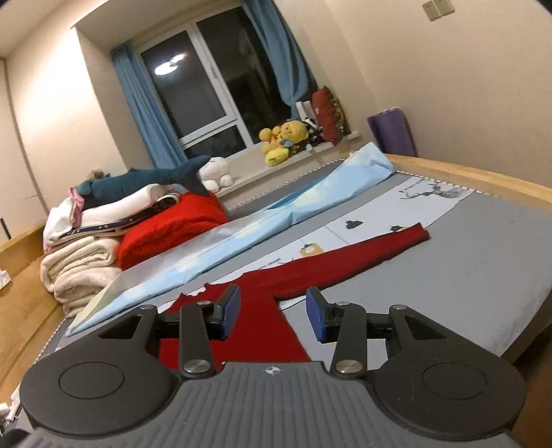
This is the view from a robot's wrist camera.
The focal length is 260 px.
Could you estimate how far the spot at column 233, row 41 is from the camera?
[1] 1975 millimeters
[2] 3316 millimeters

1

Depth to the spot at column 425, row 38, please.
[1] 415 millimeters
[2] 219 millimeters
[3] 784 millimeters

3

So how far away from us is the spot at column 425, row 77 in this picture?
[1] 2127 millimeters
[2] 1424 millimeters
[3] 954 millimeters

3

